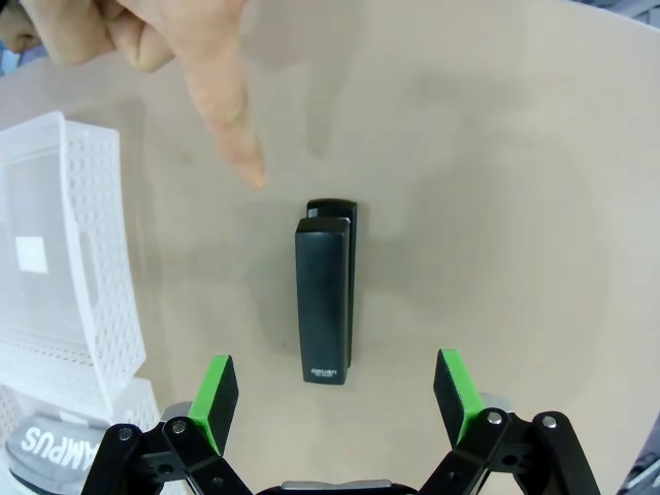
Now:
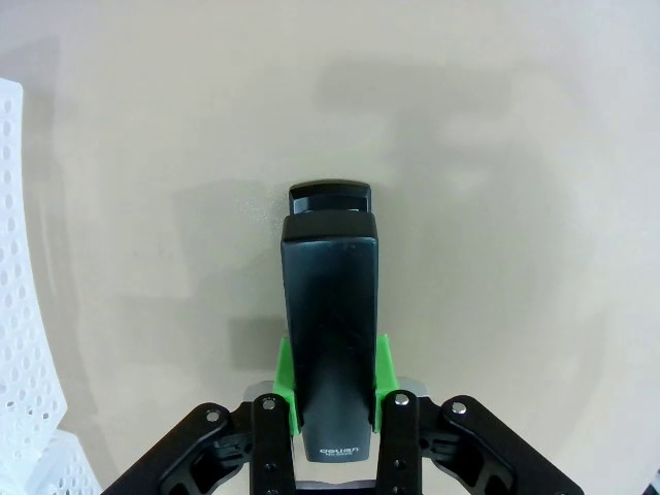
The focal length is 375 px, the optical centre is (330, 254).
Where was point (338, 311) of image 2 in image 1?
[319, 270]
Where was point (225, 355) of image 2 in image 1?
[263, 311]
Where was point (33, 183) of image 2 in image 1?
[130, 198]
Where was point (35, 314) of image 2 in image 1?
[129, 287]
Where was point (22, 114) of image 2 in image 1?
[118, 151]
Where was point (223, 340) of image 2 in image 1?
[262, 301]
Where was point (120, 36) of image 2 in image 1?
[187, 102]
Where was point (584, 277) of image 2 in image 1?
[521, 259]
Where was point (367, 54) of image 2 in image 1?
[347, 113]
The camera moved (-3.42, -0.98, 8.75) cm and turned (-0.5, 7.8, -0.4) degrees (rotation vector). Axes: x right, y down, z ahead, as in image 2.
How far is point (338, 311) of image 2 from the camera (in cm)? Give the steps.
Match in image 1: (319, 270)
Lens distortion: small
With the camera's turn undone = (319, 270) rotated by (0.5, -7.8, 0.4) degrees = (267, 267)
Parallax in x = 267 - 338 = -71 px
Pixels from centre = 267 - 330 = -63 px
Depth = (focal length * move right - pixels from centre * move ahead) / parallax = (375 * (-3.42) - (-63) * 8.75) / (-71) = (-1282.5 - (-551.25)) / (-71) = -731.25 / (-71) = 10.3 cm
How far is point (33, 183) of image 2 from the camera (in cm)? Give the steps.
Match in image 1: (130, 198)
Lens distortion: too large to triangulate
Depth by eye: about 14.6 cm
